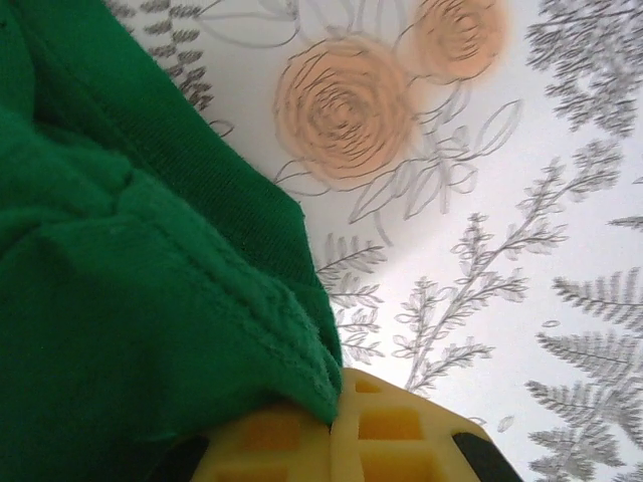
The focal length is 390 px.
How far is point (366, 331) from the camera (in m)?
0.122
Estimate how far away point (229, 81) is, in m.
0.102
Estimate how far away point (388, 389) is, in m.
0.080
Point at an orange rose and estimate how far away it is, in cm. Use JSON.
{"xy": [343, 114], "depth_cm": 11.0}
